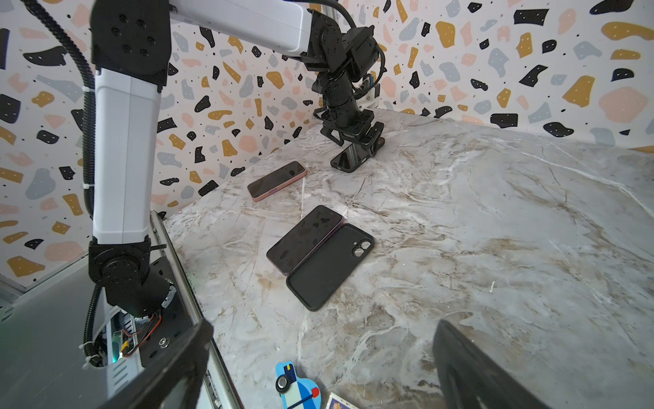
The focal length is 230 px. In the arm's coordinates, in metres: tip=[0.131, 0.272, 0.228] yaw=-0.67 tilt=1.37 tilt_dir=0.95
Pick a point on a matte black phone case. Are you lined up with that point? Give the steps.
Matte black phone case: pixel (321, 274)
Where the gripper would land, going straight down: below the image
Error right in the image ≈ -0.047 m
Error up in the image ≈ 0.175 m
Image right, in the arm's axes = (cos(yaw), sin(yaw)) = (cos(-0.67), sin(-0.67)) = (0.784, -0.621)
Image up, in the arm's axes = (-sin(yaw), cos(yaw)) = (0.621, 0.784)
Move = error right · image right + error up · image up = -0.047 · (0.784, -0.621) + 0.175 · (0.621, 0.784) = (0.072, 0.166) m
New position = tip + move = (0.131, 0.272) + (0.072, 0.166) = (0.203, 0.438) m
Distance to move = √(0.072² + 0.166²) = 0.181 m
Lined up (within 0.02 m)? 0.181 ≥ 0.02, so no
